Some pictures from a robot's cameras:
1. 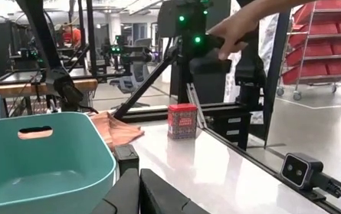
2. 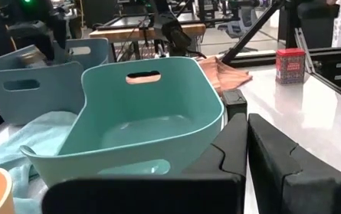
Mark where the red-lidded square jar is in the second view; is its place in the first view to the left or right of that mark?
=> left
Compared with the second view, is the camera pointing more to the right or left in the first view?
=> right
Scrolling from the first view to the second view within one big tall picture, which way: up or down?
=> down
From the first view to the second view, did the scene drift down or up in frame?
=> up
